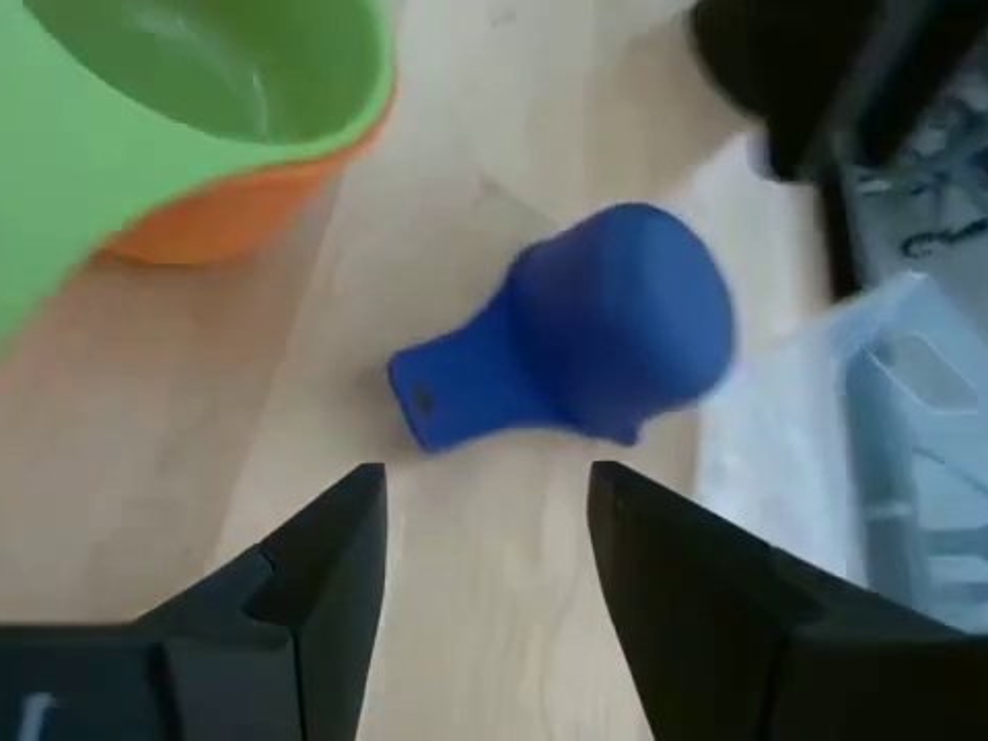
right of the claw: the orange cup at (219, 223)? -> No.
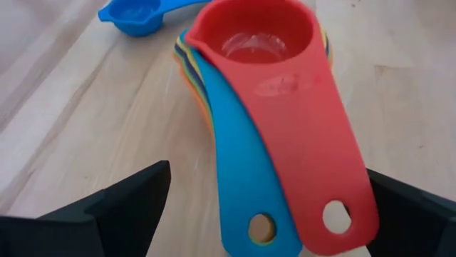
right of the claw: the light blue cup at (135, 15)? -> No.
